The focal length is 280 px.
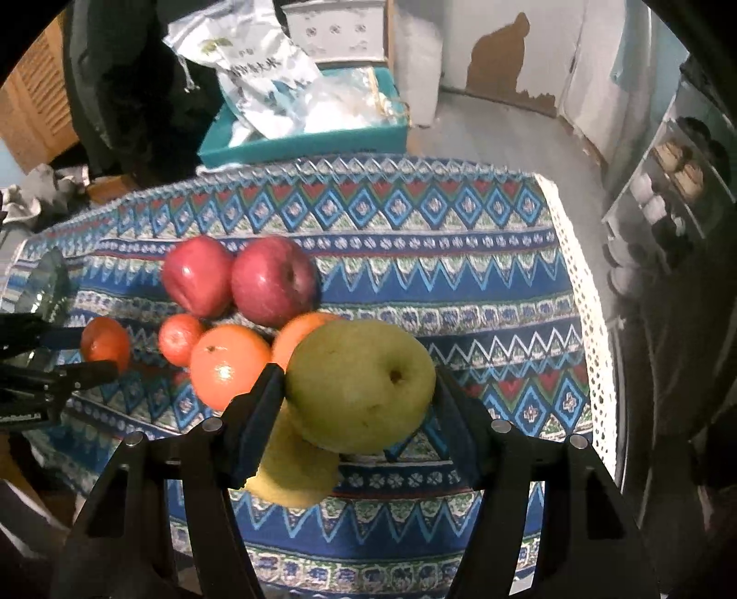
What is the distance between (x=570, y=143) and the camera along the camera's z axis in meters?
0.962

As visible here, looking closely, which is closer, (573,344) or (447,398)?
(447,398)

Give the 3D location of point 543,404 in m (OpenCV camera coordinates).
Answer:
(0.148, 0.084, 0.178)

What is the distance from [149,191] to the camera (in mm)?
303

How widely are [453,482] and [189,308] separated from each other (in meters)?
0.250

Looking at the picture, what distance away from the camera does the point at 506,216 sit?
10.09 inches

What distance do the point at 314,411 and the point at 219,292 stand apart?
6.03 inches

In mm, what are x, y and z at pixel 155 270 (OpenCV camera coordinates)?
(-229, -32, 264)

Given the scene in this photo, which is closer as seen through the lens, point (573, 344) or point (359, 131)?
point (573, 344)

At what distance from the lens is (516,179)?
0.852 feet

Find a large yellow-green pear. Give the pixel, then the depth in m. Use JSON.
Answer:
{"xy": [360, 385], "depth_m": 0.089}

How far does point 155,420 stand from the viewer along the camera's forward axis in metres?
0.194

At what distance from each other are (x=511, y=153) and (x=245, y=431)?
47.99 inches

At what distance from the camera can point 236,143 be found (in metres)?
0.440

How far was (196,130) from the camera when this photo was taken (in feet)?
1.654

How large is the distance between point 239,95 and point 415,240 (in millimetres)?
427

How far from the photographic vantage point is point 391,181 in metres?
0.282

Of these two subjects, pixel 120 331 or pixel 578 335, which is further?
pixel 578 335
